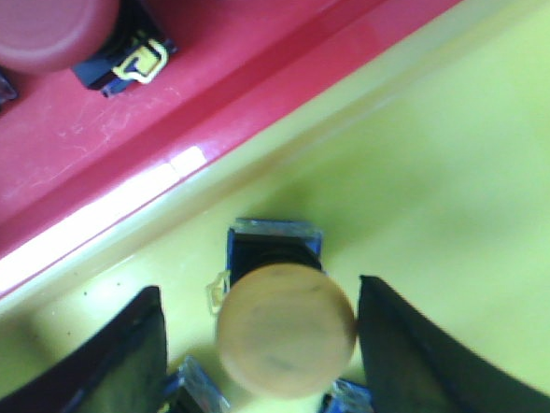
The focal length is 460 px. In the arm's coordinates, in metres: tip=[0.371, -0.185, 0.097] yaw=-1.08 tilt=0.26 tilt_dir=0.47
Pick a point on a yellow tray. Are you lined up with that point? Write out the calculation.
Yellow tray: at (447, 164)
Going straight down, the gripper lands at: (269, 310)
Error right in the image ≈ 0.077 m
Error up in the image ≈ 0.034 m
Image right, in the arm's axes = (cos(yaw), sin(yaw)) = (cos(-1.08), sin(-1.08)) = (0.471, -0.882)
Image up, in the arm's axes = (-sin(yaw), cos(yaw)) = (0.882, 0.471)
Move = error right · image right + error up · image up = 0.077 · (0.471, -0.882) + 0.034 · (0.882, 0.471) = (0.066, -0.052) m
Target = tip + move = (0.371, -0.185) + (0.066, -0.052) = (0.437, -0.237) m
Distance to move = √(0.066² + (-0.052)²) = 0.084 m
Lined up (within 0.02 m)? 0.084 ≥ 0.02, so no
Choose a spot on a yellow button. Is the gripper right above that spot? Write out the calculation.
Yellow button: at (286, 330)
Going straight down, the gripper lands at: (269, 310)
Error right in the image ≈ 0.005 m
Error up in the image ≈ -0.006 m
Image right, in the arm's axes = (cos(yaw), sin(yaw)) = (cos(-1.08), sin(-1.08)) = (0.471, -0.882)
Image up, in the arm's axes = (-sin(yaw), cos(yaw)) = (0.882, 0.471)
Move = error right · image right + error up · image up = 0.005 · (0.471, -0.882) + (-0.006) · (0.882, 0.471) = (-0.003, -0.007) m
Target = tip + move = (0.371, -0.185) + (-0.003, -0.007) = (0.368, -0.192) m
Distance to move = √((-0.003)² + (-0.007)²) = 0.008 m
Lined up (within 0.02 m)? 0.008 < 0.02, so yes
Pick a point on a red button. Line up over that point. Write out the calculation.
Red button: at (37, 16)
Going straight down, the gripper lands at: (269, 310)
Error right in the image ≈ -0.051 m
Error up in the image ≈ 0.074 m
Image right, in the arm's axes = (cos(yaw), sin(yaw)) = (cos(-1.08), sin(-1.08)) = (0.471, -0.882)
Image up, in the arm's axes = (-sin(yaw), cos(yaw)) = (0.882, 0.471)
Move = error right · image right + error up · image up = -0.051 · (0.471, -0.882) + 0.074 · (0.882, 0.471) = (0.041, 0.080) m
Target = tip + move = (0.371, -0.185) + (0.041, 0.080) = (0.412, -0.105) m
Distance to move = √(0.041² + 0.080²) = 0.090 m
Lined up before the move (within 0.02 m)? 0.090 ≥ 0.02, so no
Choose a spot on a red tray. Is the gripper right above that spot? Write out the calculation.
Red tray: at (148, 146)
Going straight down, the gripper lands at: (269, 310)
Error right in the image ≈ -0.042 m
Error up in the image ≈ 0.044 m
Image right, in the arm's axes = (cos(yaw), sin(yaw)) = (cos(-1.08), sin(-1.08)) = (0.471, -0.882)
Image up, in the arm's axes = (-sin(yaw), cos(yaw)) = (0.882, 0.471)
Move = error right · image right + error up · image up = -0.042 · (0.471, -0.882) + 0.044 · (0.882, 0.471) = (0.019, 0.058) m
Target = tip + move = (0.371, -0.185) + (0.019, 0.058) = (0.390, -0.127) m
Distance to move = √(0.019² + 0.058²) = 0.061 m
Lined up (within 0.02 m)? 0.061 ≥ 0.02, so no
